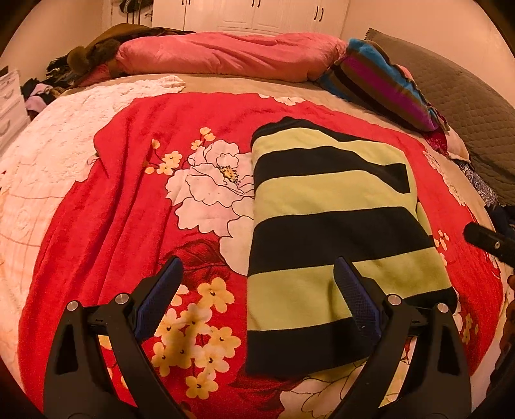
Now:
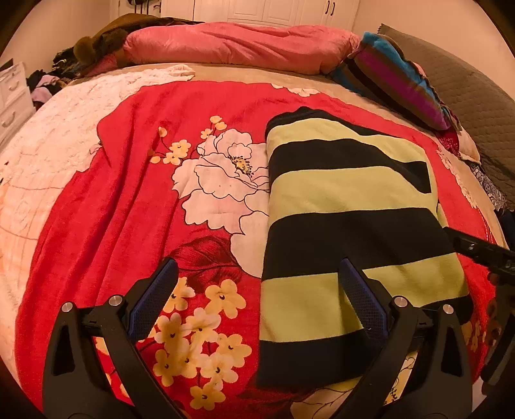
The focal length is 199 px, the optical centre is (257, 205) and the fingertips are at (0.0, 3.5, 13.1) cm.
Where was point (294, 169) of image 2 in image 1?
[276, 176]
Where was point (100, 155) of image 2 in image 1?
[98, 166]
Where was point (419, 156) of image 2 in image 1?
[399, 158]
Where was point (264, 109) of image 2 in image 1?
[250, 119]
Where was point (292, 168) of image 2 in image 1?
[274, 175]
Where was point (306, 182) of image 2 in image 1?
[286, 188]
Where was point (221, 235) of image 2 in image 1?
[210, 238]
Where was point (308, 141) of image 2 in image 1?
[289, 149]
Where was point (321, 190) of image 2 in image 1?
[300, 194]
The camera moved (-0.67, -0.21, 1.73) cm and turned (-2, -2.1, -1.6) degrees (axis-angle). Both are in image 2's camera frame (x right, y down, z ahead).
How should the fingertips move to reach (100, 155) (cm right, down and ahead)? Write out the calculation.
In image 1: (98, 166)
Lens distortion: too large to triangulate
Depth ≈ 18.7 cm
Right of the camera ≈ -19.8 cm
Down from the camera ≈ -6.3 cm
Offset = (right, down, depth) − fingertips = (-19.8, -6.3, 18.7) − (0.0, 3.5, 13.1) = (-19.8, -9.8, 5.6) cm
Between the fingers? no
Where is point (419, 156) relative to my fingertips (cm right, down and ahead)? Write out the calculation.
In image 1: (399, 158)
Lens distortion: too large to triangulate
Depth ≈ 16.7 cm
Right of the camera ≈ 18.8 cm
Down from the camera ≈ -5.7 cm
Offset = (right, down, depth) − fingertips = (18.8, -5.7, 16.7) − (0.0, 3.5, 13.1) = (18.8, -9.2, 3.6) cm
Between the fingers? no
